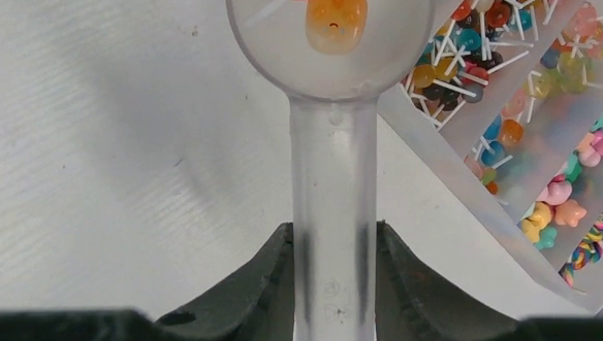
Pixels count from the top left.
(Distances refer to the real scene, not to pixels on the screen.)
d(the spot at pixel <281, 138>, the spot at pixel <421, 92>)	0.095 m
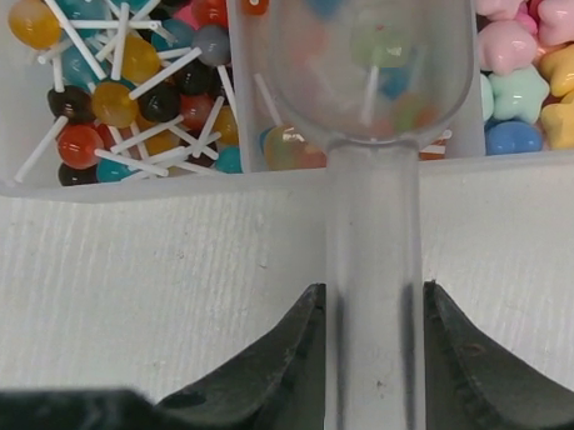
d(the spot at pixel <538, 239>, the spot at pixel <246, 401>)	0.180 m
